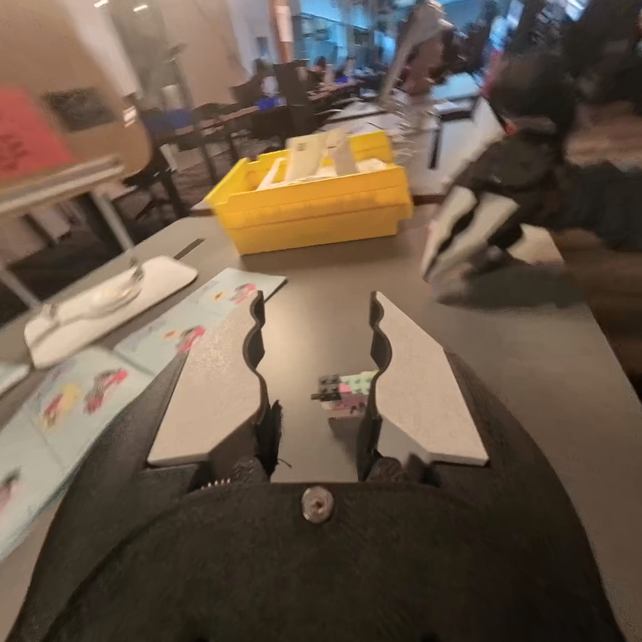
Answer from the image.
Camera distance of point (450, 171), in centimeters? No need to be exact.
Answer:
58 cm.
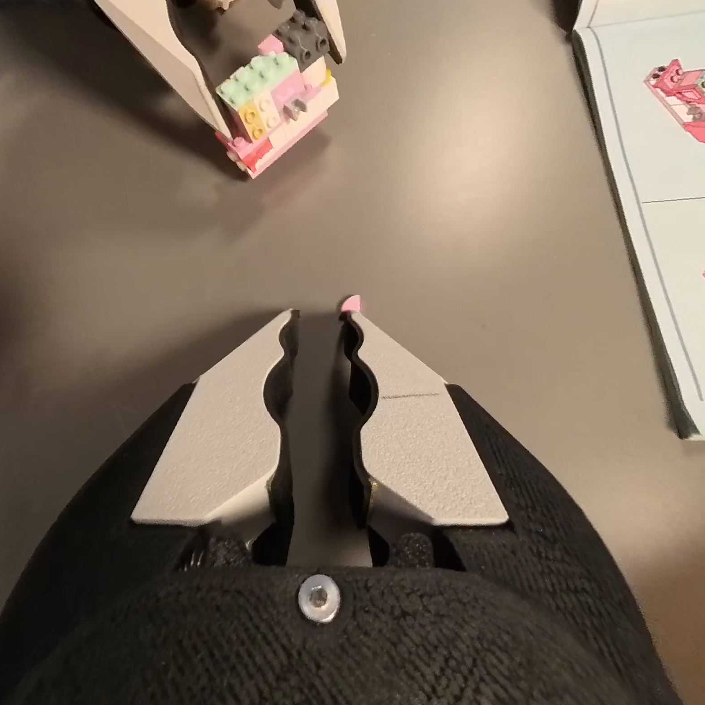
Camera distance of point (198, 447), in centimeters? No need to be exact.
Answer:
8 cm.
